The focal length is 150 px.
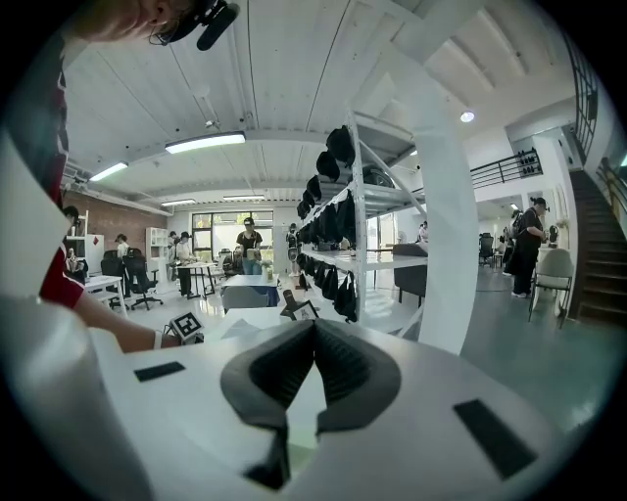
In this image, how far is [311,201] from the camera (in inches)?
64.09

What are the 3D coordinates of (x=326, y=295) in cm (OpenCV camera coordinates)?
(8.3, 29.9, 93.4)

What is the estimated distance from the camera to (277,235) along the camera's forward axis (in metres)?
4.875

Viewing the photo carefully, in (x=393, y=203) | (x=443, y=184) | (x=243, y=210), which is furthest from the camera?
(x=243, y=210)

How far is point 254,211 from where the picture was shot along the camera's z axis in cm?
444.1

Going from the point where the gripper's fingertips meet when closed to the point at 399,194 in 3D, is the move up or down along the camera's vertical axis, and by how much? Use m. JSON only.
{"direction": "up", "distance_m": 0.381}

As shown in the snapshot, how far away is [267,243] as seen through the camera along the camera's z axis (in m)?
5.006

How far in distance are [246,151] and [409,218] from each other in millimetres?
6638

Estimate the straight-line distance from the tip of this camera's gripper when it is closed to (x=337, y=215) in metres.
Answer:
0.659

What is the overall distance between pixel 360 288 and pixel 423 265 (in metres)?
0.673

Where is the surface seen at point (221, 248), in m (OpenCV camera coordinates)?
(-2.843, -0.030, 4.142)

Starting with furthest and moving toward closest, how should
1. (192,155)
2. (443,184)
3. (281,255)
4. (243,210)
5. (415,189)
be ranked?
(415,189), (281,255), (243,210), (192,155), (443,184)

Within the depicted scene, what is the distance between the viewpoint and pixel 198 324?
0.292 metres

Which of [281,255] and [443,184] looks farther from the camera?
[281,255]

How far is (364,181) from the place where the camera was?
0.959 m

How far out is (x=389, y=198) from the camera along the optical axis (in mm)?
873

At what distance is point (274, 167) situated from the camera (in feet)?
9.806

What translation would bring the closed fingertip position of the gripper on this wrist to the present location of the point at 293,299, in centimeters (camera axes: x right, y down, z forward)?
(-9.5, 20.1, 60.3)

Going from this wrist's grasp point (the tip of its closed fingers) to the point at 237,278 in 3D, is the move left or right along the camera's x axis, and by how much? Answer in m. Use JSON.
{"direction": "left", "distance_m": 1.103}

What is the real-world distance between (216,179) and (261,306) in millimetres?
3532

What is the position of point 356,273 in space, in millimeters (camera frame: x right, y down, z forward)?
(205, 119, 699)

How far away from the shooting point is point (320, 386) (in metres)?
0.340

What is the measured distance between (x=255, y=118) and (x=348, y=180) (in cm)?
170.3

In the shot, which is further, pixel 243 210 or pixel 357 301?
pixel 243 210

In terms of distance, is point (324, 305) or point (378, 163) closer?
point (378, 163)

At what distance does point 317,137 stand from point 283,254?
12.016 ft

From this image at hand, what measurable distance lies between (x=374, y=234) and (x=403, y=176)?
2.752 m
